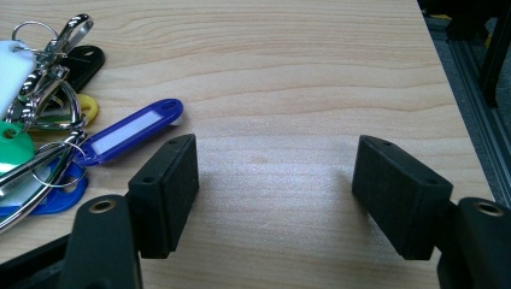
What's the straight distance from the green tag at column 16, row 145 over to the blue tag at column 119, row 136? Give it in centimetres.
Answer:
3.5 cm.
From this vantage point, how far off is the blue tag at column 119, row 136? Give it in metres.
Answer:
0.108 m.
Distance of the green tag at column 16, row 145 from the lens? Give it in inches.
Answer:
3.8 in.
